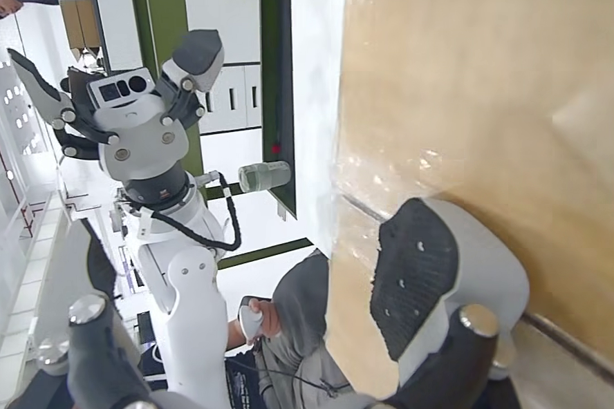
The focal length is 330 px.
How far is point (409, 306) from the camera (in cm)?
8.5
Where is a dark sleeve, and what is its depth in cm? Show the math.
Pixel: (301, 294)
Edges: (297, 342), (302, 261)
Apparent size = sqrt((302 - 297)^2 + (342 - 261)^2) = 81 px
True size ≈ 16.6 cm
Distance from the camera = focal length * true size / apparent size = 330 * 16.6 / 81 = 67.6 cm
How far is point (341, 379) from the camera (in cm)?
64.9
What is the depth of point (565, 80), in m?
0.059
